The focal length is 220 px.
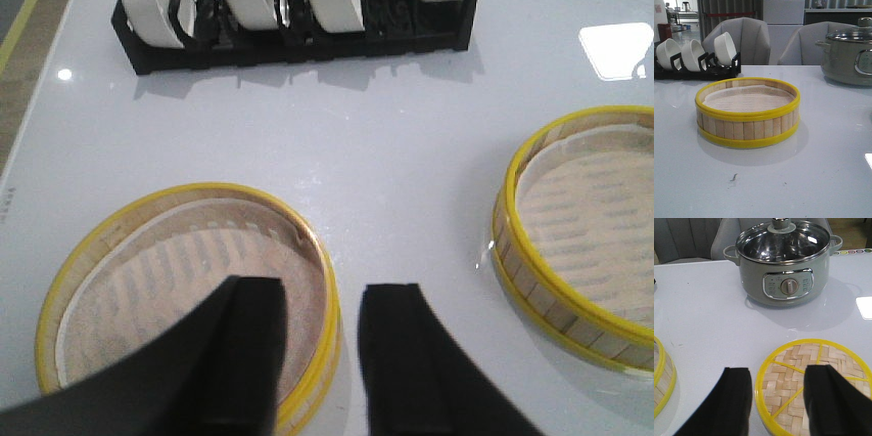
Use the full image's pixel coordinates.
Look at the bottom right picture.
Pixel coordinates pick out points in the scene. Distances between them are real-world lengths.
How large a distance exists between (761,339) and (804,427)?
0.227 meters

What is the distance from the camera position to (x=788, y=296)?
53.5cm

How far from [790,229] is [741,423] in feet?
1.766

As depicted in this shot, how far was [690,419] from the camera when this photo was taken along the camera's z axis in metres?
0.076

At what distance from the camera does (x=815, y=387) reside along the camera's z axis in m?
0.093

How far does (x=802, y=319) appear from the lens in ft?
1.838

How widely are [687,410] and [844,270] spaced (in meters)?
0.584

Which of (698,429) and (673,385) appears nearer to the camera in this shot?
(698,429)

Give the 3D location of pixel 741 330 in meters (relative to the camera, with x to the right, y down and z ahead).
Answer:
(-0.054, 0.008, 0.554)

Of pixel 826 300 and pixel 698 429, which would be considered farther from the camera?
pixel 826 300

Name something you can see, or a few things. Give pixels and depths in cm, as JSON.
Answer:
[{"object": "woven lid", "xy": [783, 388], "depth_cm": 39.7}]

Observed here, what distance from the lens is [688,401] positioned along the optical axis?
17.09 inches

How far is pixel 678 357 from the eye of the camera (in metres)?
0.512

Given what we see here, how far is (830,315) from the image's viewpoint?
22.04 inches

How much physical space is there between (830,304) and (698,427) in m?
0.564

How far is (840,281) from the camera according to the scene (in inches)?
25.87

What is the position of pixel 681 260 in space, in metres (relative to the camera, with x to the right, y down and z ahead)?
(-0.532, -0.430, 1.482)

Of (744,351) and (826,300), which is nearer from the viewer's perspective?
(744,351)
